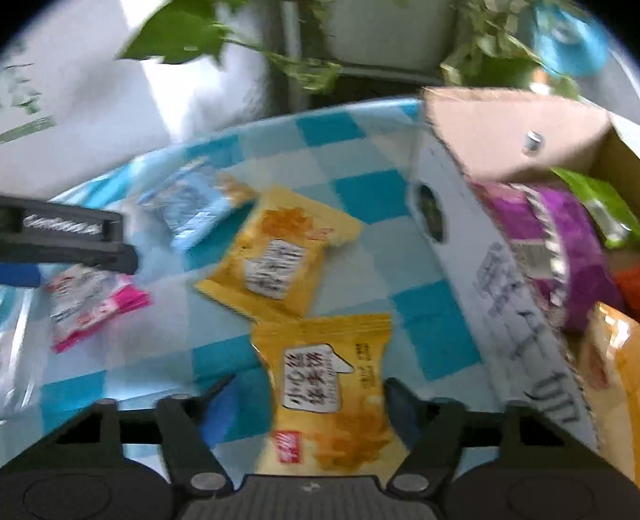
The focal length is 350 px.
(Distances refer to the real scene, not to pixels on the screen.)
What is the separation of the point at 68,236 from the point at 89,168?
0.31m

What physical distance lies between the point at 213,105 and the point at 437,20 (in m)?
0.34

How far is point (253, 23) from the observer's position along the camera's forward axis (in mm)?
426

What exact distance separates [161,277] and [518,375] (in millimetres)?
210

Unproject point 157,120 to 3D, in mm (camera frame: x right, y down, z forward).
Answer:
(-151, -135, 289)

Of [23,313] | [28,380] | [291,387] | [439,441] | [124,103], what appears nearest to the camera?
[439,441]

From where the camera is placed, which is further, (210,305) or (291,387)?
(210,305)

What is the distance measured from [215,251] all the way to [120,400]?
11.0 centimetres

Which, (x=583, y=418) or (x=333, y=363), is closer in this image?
(x=583, y=418)

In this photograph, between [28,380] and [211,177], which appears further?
[211,177]

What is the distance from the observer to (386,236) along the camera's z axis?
0.22 meters

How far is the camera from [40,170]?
361 millimetres

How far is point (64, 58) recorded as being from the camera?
22.4 centimetres

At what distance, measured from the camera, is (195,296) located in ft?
0.65

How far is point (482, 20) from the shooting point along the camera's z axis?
0.709ft

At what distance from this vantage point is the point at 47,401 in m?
0.16

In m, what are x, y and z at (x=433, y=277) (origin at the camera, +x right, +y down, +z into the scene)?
(0.066, 0.009, 0.198)

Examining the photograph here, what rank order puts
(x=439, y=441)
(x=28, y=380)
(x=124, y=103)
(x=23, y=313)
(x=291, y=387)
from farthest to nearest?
(x=124, y=103)
(x=23, y=313)
(x=28, y=380)
(x=291, y=387)
(x=439, y=441)

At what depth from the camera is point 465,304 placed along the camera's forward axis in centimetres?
17.5

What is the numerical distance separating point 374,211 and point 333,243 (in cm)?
5.2

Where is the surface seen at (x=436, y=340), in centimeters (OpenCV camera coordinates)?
(6.1, 4.1, 17.3)

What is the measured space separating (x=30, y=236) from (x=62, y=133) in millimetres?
309

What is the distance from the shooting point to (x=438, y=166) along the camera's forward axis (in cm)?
17.0
